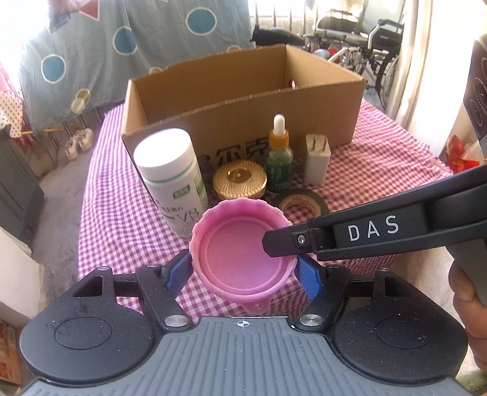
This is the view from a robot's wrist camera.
<question>Assuming the axes x right, y down, z forward, what is the location of the green bottle in centimetres relative to the camera?</question>
<answer>(3.4, -4.3, 22.1)</answer>
